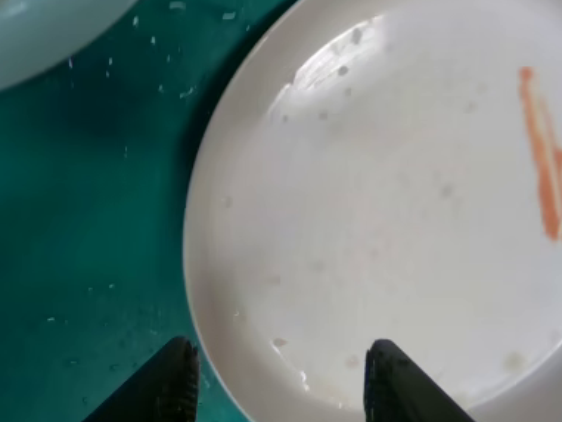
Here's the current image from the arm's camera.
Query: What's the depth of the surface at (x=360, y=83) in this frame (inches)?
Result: About 6.2 in
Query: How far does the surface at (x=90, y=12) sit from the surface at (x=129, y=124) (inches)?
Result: About 1.3 in
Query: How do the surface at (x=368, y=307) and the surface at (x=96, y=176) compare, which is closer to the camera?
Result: The surface at (x=96, y=176)
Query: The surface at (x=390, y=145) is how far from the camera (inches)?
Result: About 6.5 in
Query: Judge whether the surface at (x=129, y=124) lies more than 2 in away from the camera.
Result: Yes
